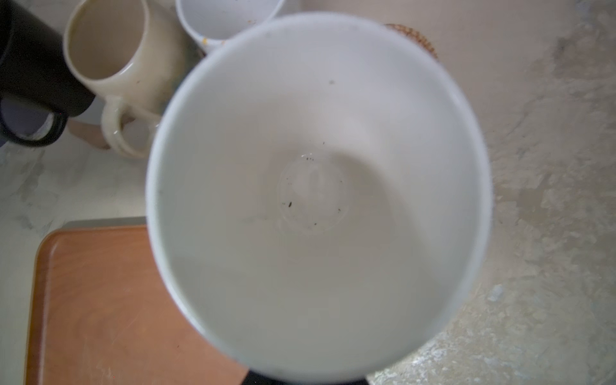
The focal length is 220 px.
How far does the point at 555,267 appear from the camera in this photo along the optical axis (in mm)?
183

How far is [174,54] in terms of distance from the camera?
189 mm

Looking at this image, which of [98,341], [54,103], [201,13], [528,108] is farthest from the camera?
[98,341]

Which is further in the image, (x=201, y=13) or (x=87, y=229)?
(x=87, y=229)

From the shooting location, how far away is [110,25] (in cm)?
20.3

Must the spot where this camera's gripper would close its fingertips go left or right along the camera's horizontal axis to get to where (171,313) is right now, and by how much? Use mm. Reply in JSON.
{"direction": "left", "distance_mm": 147}

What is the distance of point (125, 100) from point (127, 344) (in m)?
0.249

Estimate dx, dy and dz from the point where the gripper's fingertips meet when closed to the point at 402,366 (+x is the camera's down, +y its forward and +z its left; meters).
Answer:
(0.099, 0.101, -0.090)

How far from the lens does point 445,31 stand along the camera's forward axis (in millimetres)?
221

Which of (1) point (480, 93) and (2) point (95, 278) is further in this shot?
(2) point (95, 278)

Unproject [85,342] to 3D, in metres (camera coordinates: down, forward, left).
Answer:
(0.171, 0.257, 0.261)

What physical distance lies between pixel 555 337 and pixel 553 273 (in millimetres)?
47

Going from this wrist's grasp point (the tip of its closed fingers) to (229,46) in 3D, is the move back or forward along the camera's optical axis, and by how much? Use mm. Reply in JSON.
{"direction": "back", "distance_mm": 44}

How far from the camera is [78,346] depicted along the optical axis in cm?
25.9

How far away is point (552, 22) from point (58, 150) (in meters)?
0.595

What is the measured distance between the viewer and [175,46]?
0.190 m

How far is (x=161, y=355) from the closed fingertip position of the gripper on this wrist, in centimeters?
24.2

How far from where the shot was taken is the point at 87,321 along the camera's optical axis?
26.0cm

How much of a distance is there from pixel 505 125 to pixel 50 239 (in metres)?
0.528

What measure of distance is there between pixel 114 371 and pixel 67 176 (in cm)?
24.2

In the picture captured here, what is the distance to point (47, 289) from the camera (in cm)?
27.6

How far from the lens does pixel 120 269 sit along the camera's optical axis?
0.851 ft

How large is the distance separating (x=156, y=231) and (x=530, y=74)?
0.309 meters

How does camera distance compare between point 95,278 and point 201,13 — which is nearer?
point 201,13

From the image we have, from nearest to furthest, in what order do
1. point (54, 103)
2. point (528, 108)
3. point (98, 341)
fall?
point (528, 108)
point (54, 103)
point (98, 341)

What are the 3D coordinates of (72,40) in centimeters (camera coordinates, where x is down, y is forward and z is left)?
(-12.1, 18.7, 20.1)

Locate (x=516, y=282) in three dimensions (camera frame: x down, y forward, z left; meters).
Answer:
(0.075, 0.187, -0.183)
